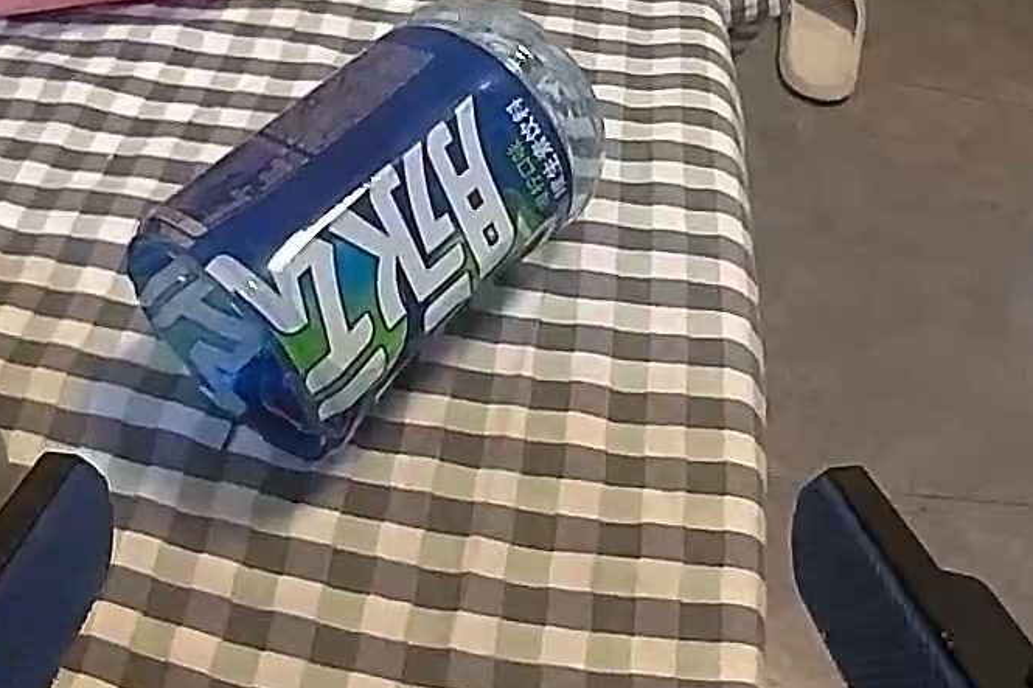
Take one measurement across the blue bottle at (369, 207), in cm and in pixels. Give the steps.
Real size ≈ 6.2 cm
Edge pixels: (279, 116), (468, 308)
Apparent size = √((468 - 279)² + (308 - 116)²) = 269 px
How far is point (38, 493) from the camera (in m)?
0.098
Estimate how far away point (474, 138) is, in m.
0.217
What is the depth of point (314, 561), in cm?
20.8
